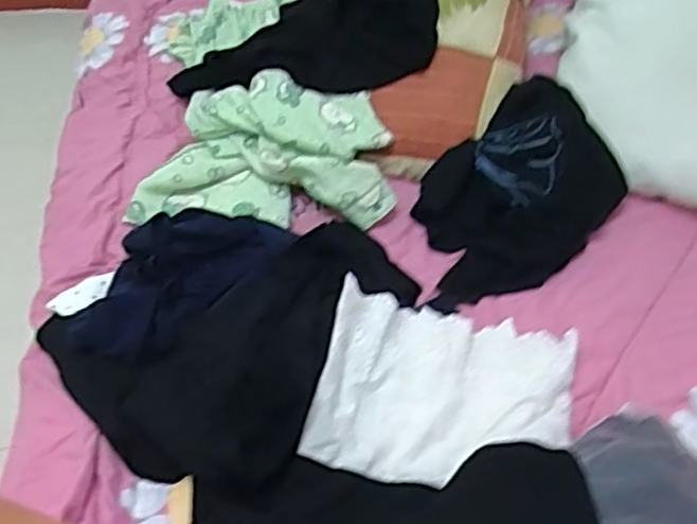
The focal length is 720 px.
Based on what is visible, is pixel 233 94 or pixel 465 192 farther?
pixel 233 94

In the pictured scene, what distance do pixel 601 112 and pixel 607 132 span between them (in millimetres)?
31

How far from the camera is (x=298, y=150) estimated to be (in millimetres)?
945

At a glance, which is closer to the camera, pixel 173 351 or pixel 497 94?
pixel 173 351

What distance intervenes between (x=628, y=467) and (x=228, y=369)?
397 mm

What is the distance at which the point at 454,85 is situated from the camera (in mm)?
965

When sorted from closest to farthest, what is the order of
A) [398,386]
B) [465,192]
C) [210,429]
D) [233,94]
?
[210,429]
[398,386]
[465,192]
[233,94]

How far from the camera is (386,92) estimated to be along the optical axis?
38.14 inches

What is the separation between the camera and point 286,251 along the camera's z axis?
0.814 m

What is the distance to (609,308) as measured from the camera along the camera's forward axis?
883 millimetres

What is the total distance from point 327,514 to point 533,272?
0.397 meters

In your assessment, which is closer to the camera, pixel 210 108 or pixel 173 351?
pixel 173 351

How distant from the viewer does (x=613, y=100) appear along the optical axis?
957 millimetres

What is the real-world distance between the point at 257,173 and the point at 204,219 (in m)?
0.160

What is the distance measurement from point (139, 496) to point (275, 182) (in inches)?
16.71

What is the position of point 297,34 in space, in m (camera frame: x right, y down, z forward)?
(-0.073, -0.322, 1.015)

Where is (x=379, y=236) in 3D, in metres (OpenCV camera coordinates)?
(0.041, -0.034, 0.939)

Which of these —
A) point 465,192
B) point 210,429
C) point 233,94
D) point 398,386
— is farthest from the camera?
point 233,94

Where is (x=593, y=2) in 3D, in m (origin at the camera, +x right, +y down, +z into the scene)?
(0.353, -0.372, 1.029)

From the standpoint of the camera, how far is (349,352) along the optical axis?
2.527 ft

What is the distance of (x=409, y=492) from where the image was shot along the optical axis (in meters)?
0.715

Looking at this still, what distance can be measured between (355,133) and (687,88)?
0.427 m

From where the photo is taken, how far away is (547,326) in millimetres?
870
